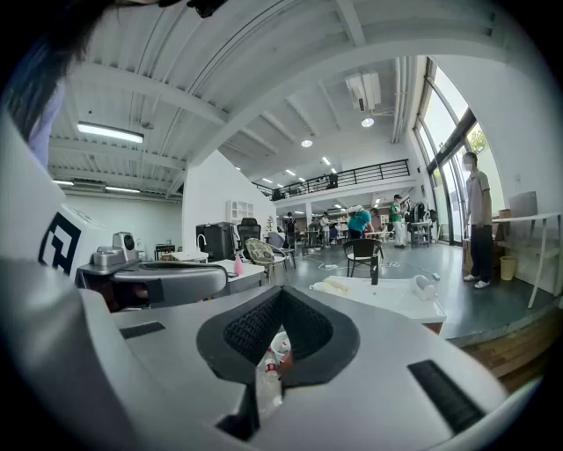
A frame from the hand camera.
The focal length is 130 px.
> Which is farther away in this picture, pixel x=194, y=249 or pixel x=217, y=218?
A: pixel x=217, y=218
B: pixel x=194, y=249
A
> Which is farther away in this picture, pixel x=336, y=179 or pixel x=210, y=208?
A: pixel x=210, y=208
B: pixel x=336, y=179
B
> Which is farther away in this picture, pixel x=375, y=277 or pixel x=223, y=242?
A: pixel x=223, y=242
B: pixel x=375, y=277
A
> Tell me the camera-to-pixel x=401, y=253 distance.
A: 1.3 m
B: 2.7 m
B
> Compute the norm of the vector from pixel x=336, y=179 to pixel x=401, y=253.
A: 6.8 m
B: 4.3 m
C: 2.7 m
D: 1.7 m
B
